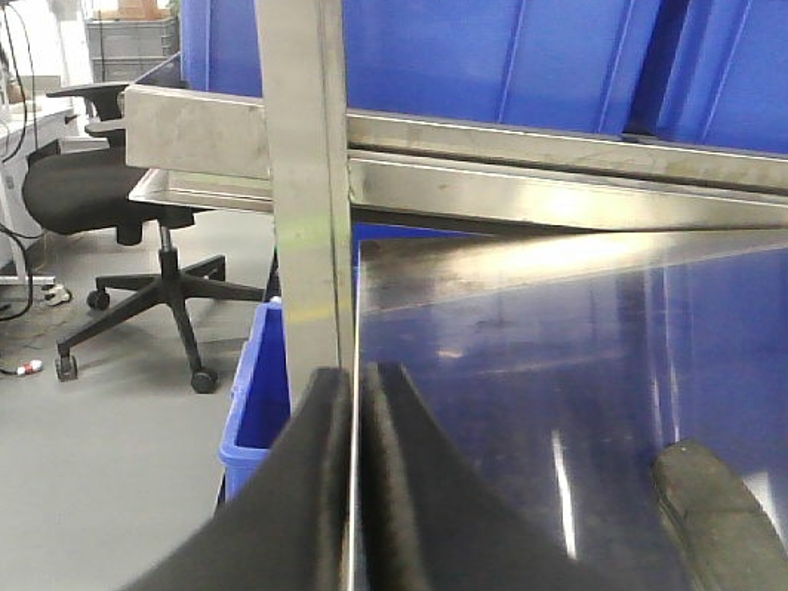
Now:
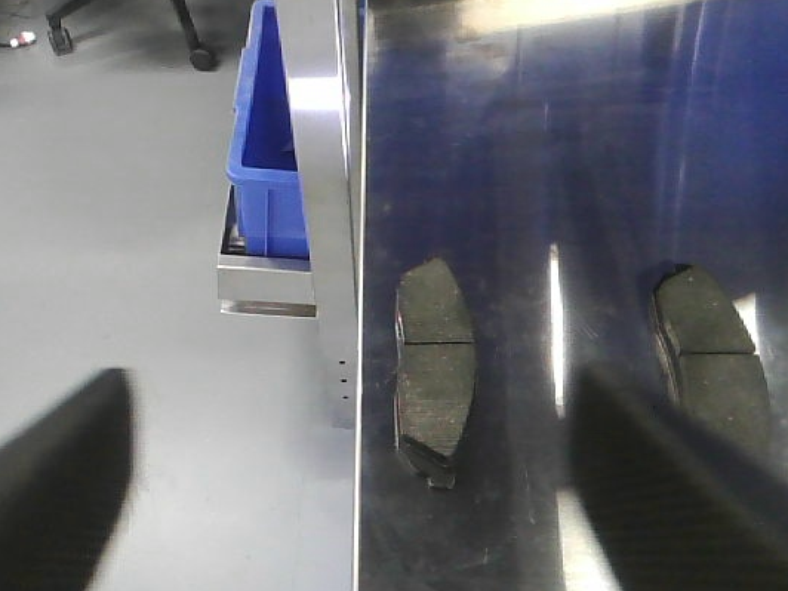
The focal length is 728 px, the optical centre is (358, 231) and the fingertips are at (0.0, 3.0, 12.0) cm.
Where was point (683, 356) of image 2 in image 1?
[688, 516]
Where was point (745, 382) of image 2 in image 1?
[757, 537]
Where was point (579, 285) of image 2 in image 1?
[580, 464]
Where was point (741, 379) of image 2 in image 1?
[752, 535]
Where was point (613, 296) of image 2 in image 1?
[613, 473]
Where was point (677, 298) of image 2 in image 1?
[674, 465]
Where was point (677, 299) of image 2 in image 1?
[674, 467]
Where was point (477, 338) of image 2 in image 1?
[478, 508]
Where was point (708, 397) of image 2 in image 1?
[721, 552]
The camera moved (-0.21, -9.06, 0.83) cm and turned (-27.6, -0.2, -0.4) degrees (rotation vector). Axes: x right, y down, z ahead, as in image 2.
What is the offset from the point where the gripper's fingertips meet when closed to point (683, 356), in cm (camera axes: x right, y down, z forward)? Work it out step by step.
In image 1: (688, 516)
Lens distortion: small
With the camera's turn undone = (688, 516) rotated by (27.6, 0.2, 0.4) degrees = (669, 154)
Parallax in y = 154 - 356 = -202 px
Pixels from centre = 154 - 231 = -77 px
Depth = (focal length × move down - pixels from centre × move ahead) / parallax = (728 × (-9.06) - (-77) × 0.83) / (-202) = (-6595.68 - (-63.91)) / (-202) = -6531.77 / (-202) = 32.3 cm
Right of the camera ≈ 14.3 cm
Down from the camera ≈ 5.5 cm
From the fingertips = (right, down, depth) - fingertips = (14.3, 5.5, 32.3) - (0.0, 3.0, 12.0) = (14.3, 2.5, 20.3) cm
Between the fingers? no
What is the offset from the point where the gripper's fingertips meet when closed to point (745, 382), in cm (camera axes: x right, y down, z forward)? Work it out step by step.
In image 1: (757, 537)
Lens distortion: small
With the camera's turn undone = (757, 537) rotated by (27.6, 0.2, 0.4) degrees = (729, 173)
Parallax in y = 173 - 382 = -209 px
Pixels from centre = 173 - 231 = -58 px
Depth = (focal length × move down - pixels from centre × move ahead) / parallax = (728 × (-9.06) - (-58) × 0.83) / (-209) = (-6595.68 - (-48.14)) / (-209) = -6547.54 / (-209) = 31.3 cm
Right of the camera ≈ 16.4 cm
Down from the camera ≈ 6.5 cm
From the fingertips = (right, down, depth) - fingertips = (16.4, 6.5, 31.3) - (0.0, 3.0, 12.0) = (16.4, 3.5, 19.3) cm
Between the fingers? no
